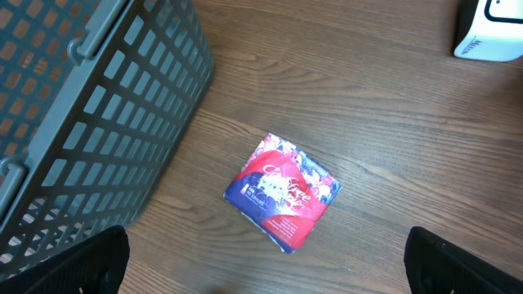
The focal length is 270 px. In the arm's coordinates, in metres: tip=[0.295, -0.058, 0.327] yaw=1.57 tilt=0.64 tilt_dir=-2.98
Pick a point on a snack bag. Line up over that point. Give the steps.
Snack bag: pixel (282, 191)
Where the gripper would land: (284, 206)
Offset right in the picture ≈ -0.002 m
Offset up in the picture ≈ 0.021 m
Picture right, in the arm's axes = (cos(yaw), sin(yaw)) = (cos(1.57), sin(1.57)) = (0.001, 1.000)
Picture up, in the arm's axes = (-sin(yaw), cos(yaw)) = (-1.000, 0.001)
Move = offset right × picture right + offset up × picture up = -0.002 × (0.001, 1.000) + 0.021 × (-1.000, 0.001) = (-0.021, -0.002) m
Goal = tip + move = (0.295, -0.058) + (-0.021, -0.002) = (0.274, -0.060) m
Length of the move = √((-0.021)² + (-0.002)²) = 0.021 m
Lined up already (within 0.02 m)? 0.021 ≥ 0.02, so no
